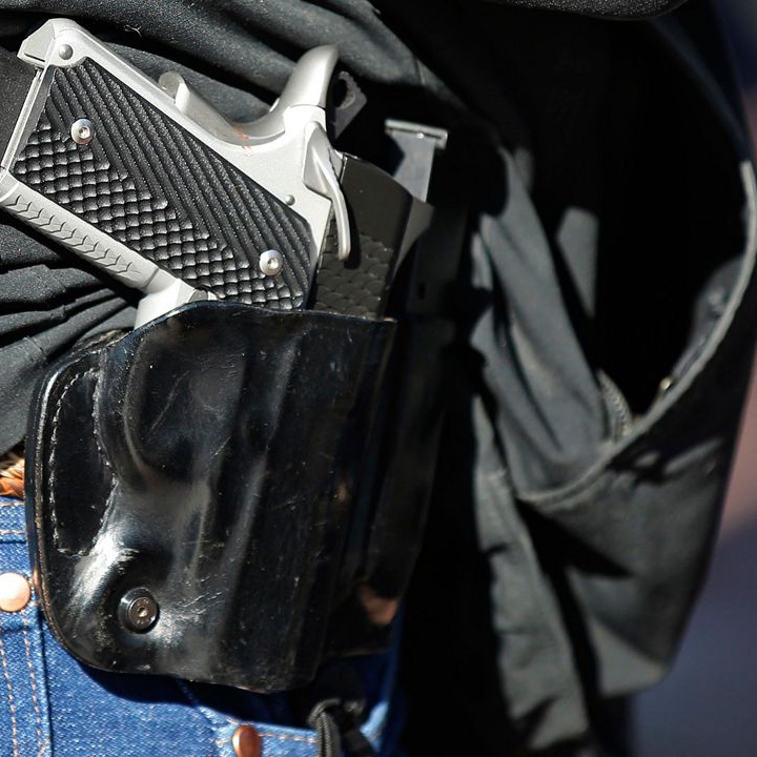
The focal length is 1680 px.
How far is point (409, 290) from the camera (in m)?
0.573
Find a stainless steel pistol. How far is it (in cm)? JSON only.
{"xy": [150, 168], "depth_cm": 49.4}
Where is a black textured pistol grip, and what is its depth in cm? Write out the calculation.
Pixel: (162, 191)
Opposite edges: (44, 110), (308, 288)
Span in pixels = √((308 - 44)² + (288 - 110)²) = 318 px
Actual span ≈ 9.4 cm
Distance from the camera = focal length · actual span / span in pixels = 1680 · 9.4 / 318 = 49.7 cm
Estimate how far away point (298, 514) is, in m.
0.528
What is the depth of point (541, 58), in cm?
56.1
